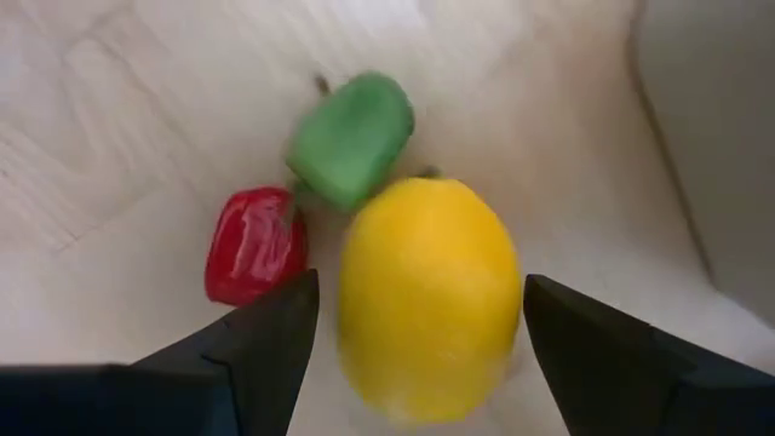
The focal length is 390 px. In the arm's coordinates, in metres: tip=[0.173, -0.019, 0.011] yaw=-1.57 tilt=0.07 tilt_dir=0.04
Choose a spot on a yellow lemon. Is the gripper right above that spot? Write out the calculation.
Yellow lemon: at (426, 297)
Where the gripper would land: (427, 288)
Gap right in the picture: about -0.002 m
Gap up in the picture: about 0.009 m, ignoring height (the point only appears below the landing spot because of the viewpoint)
Picture right, in the arm's axes = (cos(yaw), sin(yaw)) = (cos(-1.57), sin(-1.57)) = (0.001, -1.000)
Picture up, in the arm's axes = (-sin(yaw), cos(yaw)) = (1.000, 0.001)
Move = gap right * picture right + gap up * picture up = -0.002 * (0.001, -1.000) + 0.009 * (1.000, 0.001) = (0.009, 0.002) m
Goal = tip + move = (0.173, -0.019) + (0.009, 0.002) = (0.182, -0.017) m
Length of the move = sqrt(0.009^2 + 0.002^2) = 0.009 m
Lined up (within 0.02 m)? 0.009 < 0.02, so yes
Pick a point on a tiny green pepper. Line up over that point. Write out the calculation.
Tiny green pepper: at (352, 139)
Where the gripper would land: (427, 288)
Gap right in the picture: about -0.020 m
Gap up in the picture: about 0.041 m
Picture right, in the arm's axes = (cos(yaw), sin(yaw)) = (cos(-1.57), sin(-1.57)) = (0.001, -1.000)
Picture up, in the arm's axes = (-sin(yaw), cos(yaw)) = (1.000, 0.001)
Move = gap right * picture right + gap up * picture up = -0.020 * (0.001, -1.000) + 0.041 * (1.000, 0.001) = (0.041, 0.020) m
Goal = tip + move = (0.173, -0.019) + (0.041, 0.020) = (0.214, 0.001) m
Length of the move = sqrt(0.041^2 + 0.020^2) = 0.046 m
Lined up before moving (within 0.02 m)? 0.046 >= 0.02, so no
